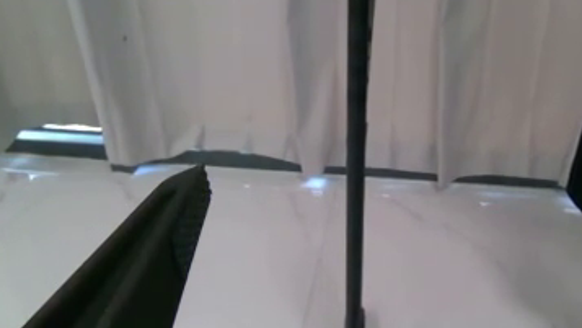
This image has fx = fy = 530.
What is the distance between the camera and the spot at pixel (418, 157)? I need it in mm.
The camera is 1560 mm from the spot at pixel (418, 157).
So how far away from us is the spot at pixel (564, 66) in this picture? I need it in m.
I'd say 1.376 m.
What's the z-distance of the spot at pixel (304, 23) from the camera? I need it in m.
It's 1.425 m away.
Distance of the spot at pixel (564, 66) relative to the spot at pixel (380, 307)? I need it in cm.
85.7 cm or so.
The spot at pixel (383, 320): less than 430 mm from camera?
no
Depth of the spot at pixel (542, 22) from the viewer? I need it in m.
1.339 m, roughly.
